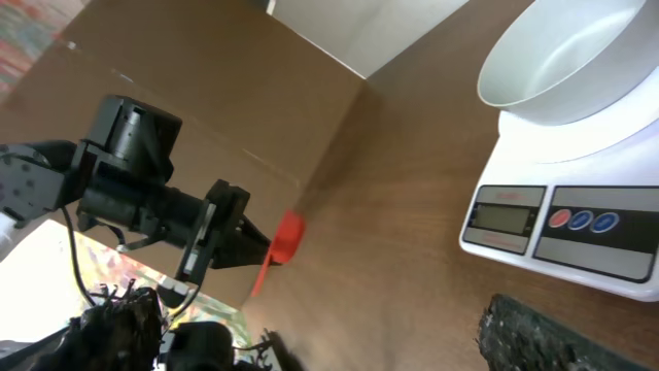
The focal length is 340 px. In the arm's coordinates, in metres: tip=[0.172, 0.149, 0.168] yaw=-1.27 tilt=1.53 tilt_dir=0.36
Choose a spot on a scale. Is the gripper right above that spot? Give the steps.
Scale: pixel (577, 196)
Going straight down, the gripper lands: below the picture
Error right in the picture: about 0.065 m
Error up in the picture: about 0.128 m
Picture right, in the arm's axes = (cos(yaw), sin(yaw)) = (cos(-1.27), sin(-1.27)) = (0.296, -0.955)
Picture up, in the arm's axes = (-sin(yaw), cos(yaw)) = (0.955, 0.296)
Move = error right * picture right + error up * picture up = 0.065 * (0.296, -0.955) + 0.128 * (0.955, 0.296) = (0.141, -0.024) m
New position = tip + move = (0.172, 0.149) + (0.141, -0.024) = (0.313, 0.125) m
Length of the move = sqrt(0.141^2 + (-0.024)^2) = 0.143 m
Lined up (within 0.02 m)? 0.143 >= 0.02, so no
